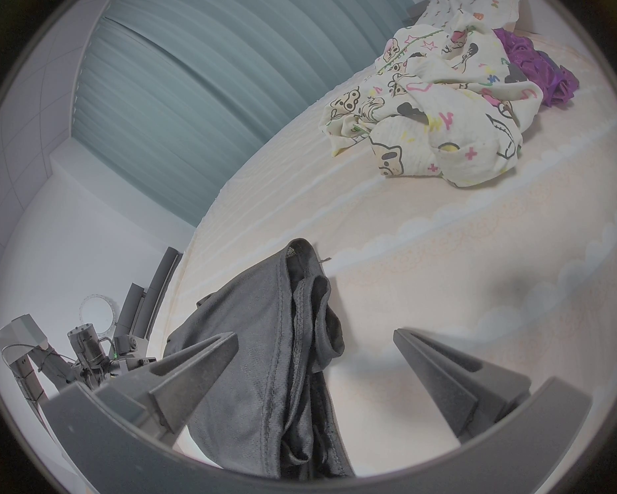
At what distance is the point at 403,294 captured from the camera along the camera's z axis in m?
0.099

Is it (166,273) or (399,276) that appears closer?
(399,276)

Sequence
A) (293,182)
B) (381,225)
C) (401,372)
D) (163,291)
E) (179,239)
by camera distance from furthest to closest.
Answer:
(179,239), (163,291), (293,182), (381,225), (401,372)

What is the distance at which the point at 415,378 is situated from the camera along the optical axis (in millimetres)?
70

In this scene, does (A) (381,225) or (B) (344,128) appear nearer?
(A) (381,225)

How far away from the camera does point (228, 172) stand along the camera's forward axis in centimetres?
159.8

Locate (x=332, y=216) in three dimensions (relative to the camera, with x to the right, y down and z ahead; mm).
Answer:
(26, -33, 185)

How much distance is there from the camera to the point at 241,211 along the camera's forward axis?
0.452m

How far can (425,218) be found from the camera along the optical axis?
0.369ft

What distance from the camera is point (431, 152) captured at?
0.104 metres

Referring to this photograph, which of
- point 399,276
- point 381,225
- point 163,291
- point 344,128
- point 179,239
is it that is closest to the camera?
point 399,276

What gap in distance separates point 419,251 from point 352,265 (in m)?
0.052

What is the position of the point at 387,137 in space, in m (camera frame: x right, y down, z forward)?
(0.069, -0.097, 0.127)

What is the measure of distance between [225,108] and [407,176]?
1620mm

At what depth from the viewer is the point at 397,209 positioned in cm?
13.3

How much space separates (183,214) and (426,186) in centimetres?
268.8

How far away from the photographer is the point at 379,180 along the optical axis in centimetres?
16.4

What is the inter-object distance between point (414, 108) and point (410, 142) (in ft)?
0.094

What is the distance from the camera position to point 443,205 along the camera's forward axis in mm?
106

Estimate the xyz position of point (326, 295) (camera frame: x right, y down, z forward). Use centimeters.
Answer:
(1.3, 3.5, 12.0)

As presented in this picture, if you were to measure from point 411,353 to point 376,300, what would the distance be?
4.6 centimetres

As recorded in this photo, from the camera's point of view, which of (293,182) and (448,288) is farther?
(293,182)

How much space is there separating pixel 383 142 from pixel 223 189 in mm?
1362
